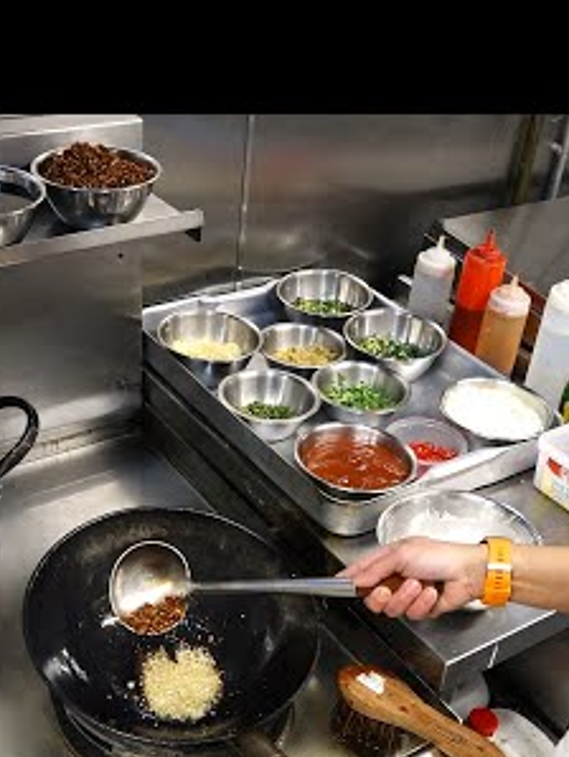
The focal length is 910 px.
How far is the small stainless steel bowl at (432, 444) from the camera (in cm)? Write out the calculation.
Opposite edges: (387, 426), (468, 448)
Actual size ≈ 19.2 cm
Size in the image = √((468 − 387)² + (448 − 426)²) = 84 px
Distance = focal length × actual size ÷ size in the image = 910 × 19.2 ÷ 84 = 208.0 cm
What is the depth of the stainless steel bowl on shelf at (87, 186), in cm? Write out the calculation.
Opposite edges: (30, 169), (160, 169)
Actual size ≈ 23.4 cm
Size in the image = 160 − 30 = 130 px
Distance = focal length × actual size ÷ size in the image = 910 × 23.4 ÷ 130 = 163.8 cm
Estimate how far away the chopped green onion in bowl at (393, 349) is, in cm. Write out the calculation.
Opposite edges: (360, 345), (428, 352)
Actual size ≈ 16.8 cm
Size in the image = √((428 − 360)² + (352 − 345)²) = 68 px
Distance = focal length × actual size ÷ size in the image = 910 × 16.8 ÷ 68 = 224.8 cm
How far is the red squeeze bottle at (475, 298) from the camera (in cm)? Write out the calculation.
Opposite edges: (493, 233), (453, 341)
Actual size ≈ 29.0 cm
Size in the image = √((493 − 453)² + (341 − 233)²) = 115 px
Distance = focal length × actual size ÷ size in the image = 910 × 29.0 ÷ 115 = 229.5 cm
